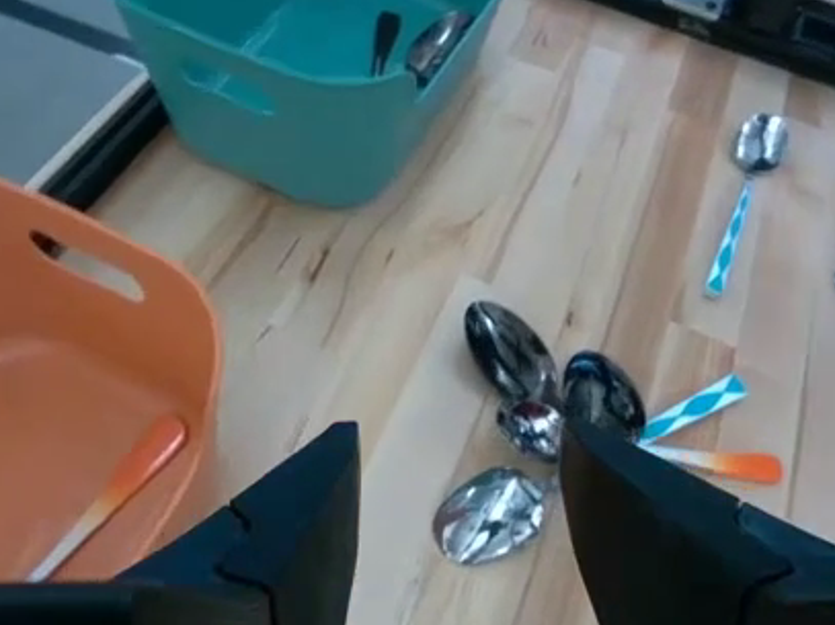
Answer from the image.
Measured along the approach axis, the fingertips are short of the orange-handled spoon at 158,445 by 7.9 inches.
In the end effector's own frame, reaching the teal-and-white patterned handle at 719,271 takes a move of 7.8 inches to the right, 2.1 inches down and 13.0 inches forward.
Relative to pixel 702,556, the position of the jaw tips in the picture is higher.
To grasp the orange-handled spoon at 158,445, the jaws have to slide left.
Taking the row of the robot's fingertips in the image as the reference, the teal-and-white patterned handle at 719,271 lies above it.
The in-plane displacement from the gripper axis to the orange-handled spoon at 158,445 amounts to 5.3 inches to the left and 4.4 inches down.
